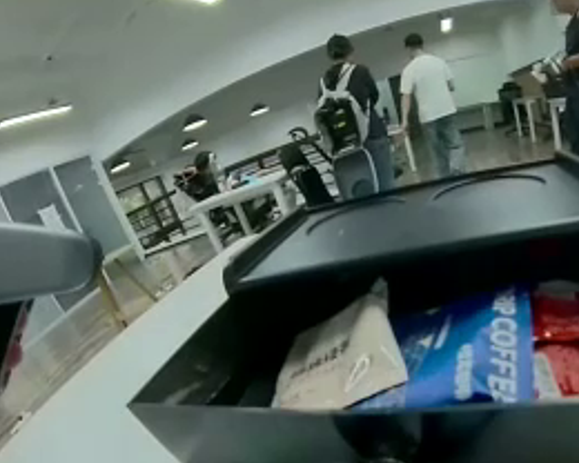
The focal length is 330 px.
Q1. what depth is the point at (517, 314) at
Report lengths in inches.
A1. 5.1 in

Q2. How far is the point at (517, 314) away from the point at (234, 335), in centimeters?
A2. 16.8 cm

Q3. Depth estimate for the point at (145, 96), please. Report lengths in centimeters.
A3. 513.9 cm

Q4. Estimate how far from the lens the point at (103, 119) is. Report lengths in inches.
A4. 213.7 in

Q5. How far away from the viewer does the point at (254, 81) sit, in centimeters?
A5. 509.6 cm

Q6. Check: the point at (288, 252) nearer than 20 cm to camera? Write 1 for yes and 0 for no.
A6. 0

